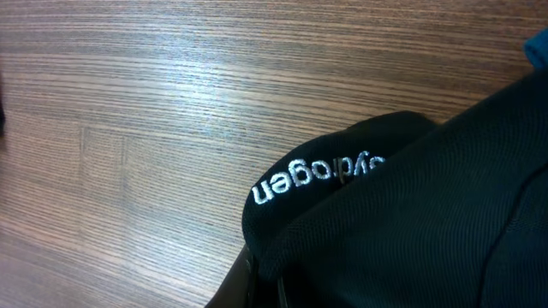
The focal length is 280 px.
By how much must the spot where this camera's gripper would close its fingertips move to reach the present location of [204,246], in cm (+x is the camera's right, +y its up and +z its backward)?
(-4.2, -2.3, -7.7)

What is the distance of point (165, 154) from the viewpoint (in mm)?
172

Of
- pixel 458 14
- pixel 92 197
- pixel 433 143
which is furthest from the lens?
pixel 92 197

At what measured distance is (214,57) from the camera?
0.155 m

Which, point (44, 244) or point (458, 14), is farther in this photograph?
point (44, 244)

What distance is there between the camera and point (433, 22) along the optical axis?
0.124m

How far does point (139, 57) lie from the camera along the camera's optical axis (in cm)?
16.9

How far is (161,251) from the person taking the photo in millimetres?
182

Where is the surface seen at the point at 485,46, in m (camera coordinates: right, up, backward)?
(0.093, 0.046, -0.119)

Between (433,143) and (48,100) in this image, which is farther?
(48,100)

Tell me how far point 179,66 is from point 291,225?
121 millimetres

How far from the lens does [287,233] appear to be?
84 millimetres

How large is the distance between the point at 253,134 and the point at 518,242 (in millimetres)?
127

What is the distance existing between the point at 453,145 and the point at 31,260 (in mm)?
296

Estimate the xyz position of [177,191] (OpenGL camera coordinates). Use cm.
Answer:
(-5.8, -2.4, -17.3)

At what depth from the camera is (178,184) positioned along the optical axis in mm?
172

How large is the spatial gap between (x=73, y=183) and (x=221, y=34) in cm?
15.0

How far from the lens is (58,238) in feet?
0.681

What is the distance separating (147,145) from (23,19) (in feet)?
0.426

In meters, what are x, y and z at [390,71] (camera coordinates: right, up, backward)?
(0.056, 0.039, -0.131)

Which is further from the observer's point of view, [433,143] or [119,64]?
[119,64]

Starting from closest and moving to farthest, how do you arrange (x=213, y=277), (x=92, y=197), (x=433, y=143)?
(x=433, y=143) < (x=213, y=277) < (x=92, y=197)

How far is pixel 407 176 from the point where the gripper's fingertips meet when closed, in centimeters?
5.4

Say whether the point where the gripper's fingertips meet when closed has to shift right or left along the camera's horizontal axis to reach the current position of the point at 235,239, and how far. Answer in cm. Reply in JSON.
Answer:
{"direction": "left", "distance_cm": 2.2}

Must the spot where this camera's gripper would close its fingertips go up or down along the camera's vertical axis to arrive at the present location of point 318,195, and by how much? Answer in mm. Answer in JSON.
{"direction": "up", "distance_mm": 21}

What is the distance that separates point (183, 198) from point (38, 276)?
155mm

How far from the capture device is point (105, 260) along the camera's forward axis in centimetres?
19.7
